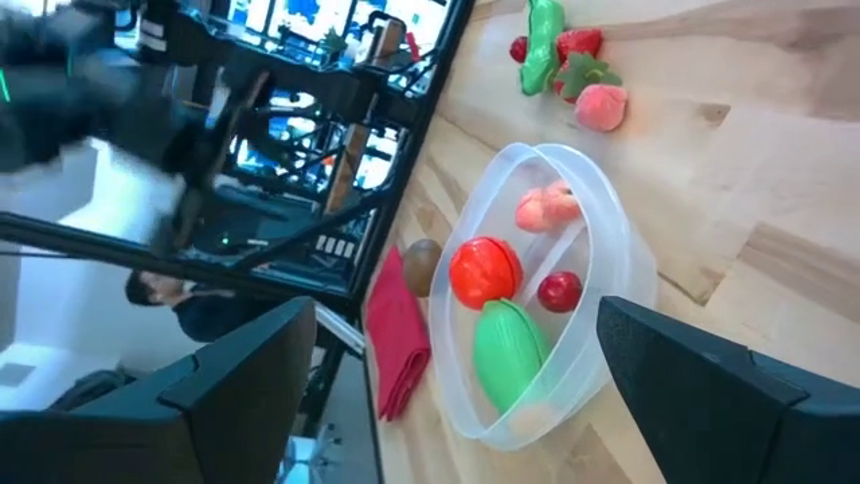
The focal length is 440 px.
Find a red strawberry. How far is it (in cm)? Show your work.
Pixel: (574, 41)
Edges: (556, 46), (600, 43)
Size in the image = √((600 - 556)² + (46 - 43)²) = 44 px
Actual size ≈ 3.1 cm
Distance = focal length · actual size / size in the image = 440 · 3.1 / 44 = 31.0 cm
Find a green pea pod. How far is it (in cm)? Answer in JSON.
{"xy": [539, 67], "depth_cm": 35.6}
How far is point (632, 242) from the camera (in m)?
0.203
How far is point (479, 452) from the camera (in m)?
0.335
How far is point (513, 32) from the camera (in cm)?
48.3
